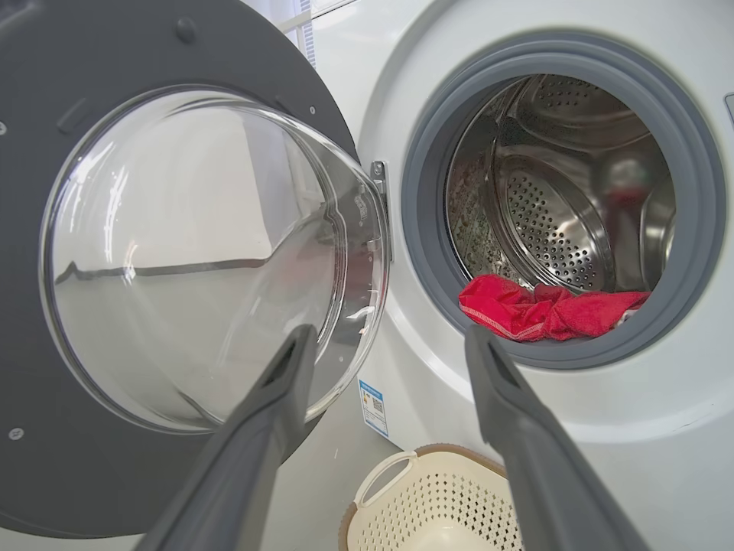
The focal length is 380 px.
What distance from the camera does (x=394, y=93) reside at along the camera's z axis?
46.5cm

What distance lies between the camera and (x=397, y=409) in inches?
25.25

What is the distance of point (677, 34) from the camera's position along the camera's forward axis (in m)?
0.260

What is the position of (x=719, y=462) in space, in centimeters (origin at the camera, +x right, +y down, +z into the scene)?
(30.4, 16.0, 29.2)

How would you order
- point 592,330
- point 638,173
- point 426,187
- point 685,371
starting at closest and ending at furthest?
point 685,371 → point 592,330 → point 426,187 → point 638,173

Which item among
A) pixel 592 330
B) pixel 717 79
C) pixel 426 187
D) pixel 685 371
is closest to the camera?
pixel 717 79

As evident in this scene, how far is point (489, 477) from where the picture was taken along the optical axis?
1.629ft

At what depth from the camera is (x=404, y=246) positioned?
1.748ft

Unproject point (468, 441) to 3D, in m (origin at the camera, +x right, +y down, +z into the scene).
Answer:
(0.147, 0.243, 0.527)

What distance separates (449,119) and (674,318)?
297mm

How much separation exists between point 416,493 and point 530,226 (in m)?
0.554

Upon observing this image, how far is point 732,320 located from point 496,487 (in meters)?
0.351

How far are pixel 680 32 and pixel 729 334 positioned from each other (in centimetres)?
23.0

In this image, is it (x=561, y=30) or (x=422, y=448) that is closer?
(x=561, y=30)

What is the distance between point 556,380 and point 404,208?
284 mm

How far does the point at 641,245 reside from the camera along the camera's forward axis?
61.4cm

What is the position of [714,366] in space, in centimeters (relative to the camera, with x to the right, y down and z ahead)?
(29.1, 7.5, 29.3)

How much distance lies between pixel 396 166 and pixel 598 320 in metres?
0.304

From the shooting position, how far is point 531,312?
469 millimetres

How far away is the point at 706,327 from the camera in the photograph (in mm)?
292

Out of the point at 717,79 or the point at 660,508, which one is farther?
the point at 660,508

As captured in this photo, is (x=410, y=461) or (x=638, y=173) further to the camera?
(x=638, y=173)

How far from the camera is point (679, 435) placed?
1.020ft
